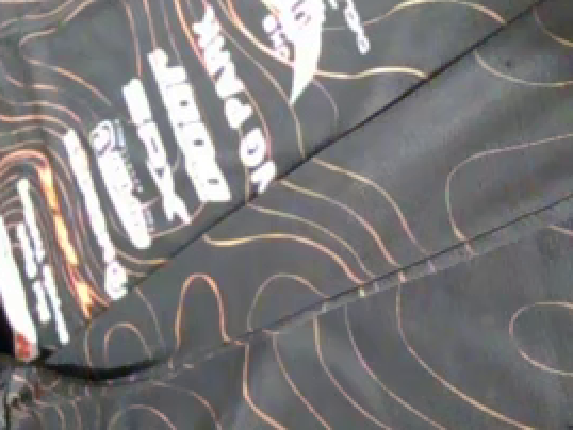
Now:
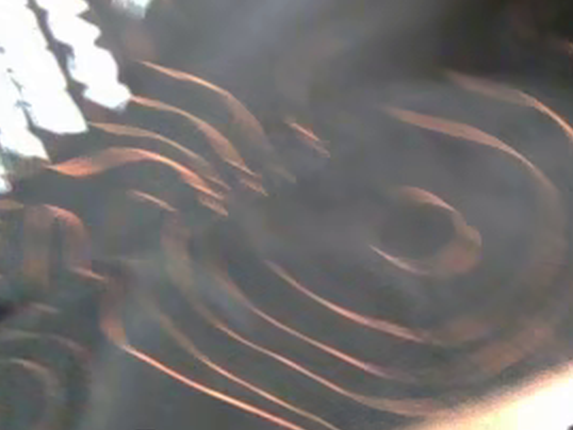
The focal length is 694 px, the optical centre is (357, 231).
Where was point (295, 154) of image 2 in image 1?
[442, 251]
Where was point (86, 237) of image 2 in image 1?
[223, 302]
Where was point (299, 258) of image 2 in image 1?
[437, 348]
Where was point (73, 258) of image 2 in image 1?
[209, 320]
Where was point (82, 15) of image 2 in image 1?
[237, 97]
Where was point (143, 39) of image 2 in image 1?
[298, 126]
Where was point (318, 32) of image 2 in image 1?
[476, 142]
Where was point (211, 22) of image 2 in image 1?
[371, 121]
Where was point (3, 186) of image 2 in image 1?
[144, 241]
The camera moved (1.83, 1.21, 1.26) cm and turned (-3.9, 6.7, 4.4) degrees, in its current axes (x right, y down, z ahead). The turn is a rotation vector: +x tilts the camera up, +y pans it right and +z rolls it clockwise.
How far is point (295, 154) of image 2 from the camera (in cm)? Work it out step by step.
In image 1: (442, 251)
Lens distortion: small
Corrected for the turn = (442, 251) rotated by (3.9, -6.7, -4.4) degrees = (360, 200)
Shift in x = 360 - 295 = 65 px
Pixels from centre = 360 - 357 = 3 px
Depth = (focal length × move right - pixels from centre × move ahead) / shift = (694 × 1.83 - 3 × 1.26) / 65 = (1270.02 - 3.78) / 65 = 1266.24 / 65 = 19.5 cm
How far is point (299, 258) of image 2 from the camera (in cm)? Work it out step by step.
In image 1: (437, 348)
Lens distortion: small
Corrected for the turn = (437, 348) rotated by (3.9, -6.7, -4.4) degrees = (362, 296)
Shift in x = 362 - 299 = 63 px
Pixels from centre = 362 - 357 = 5 px
Depth = (focal length × move right - pixels from centre × move ahead) / shift = (694 × 1.83 - 5 × 1.26) / 63 = (1270.02 - 6.3) / 63 = 1263.72 / 63 = 20.1 cm
